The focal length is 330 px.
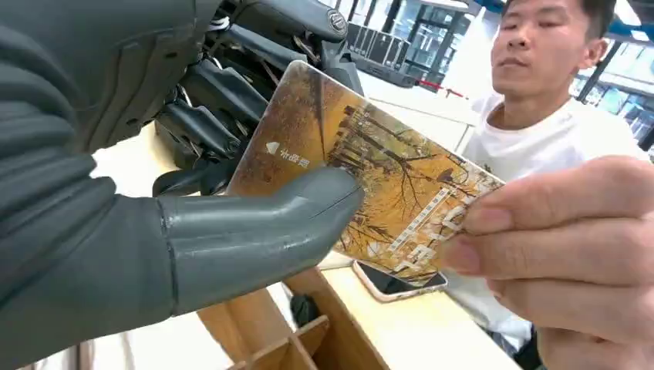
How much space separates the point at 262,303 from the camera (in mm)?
211

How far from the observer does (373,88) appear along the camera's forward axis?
0.337 meters
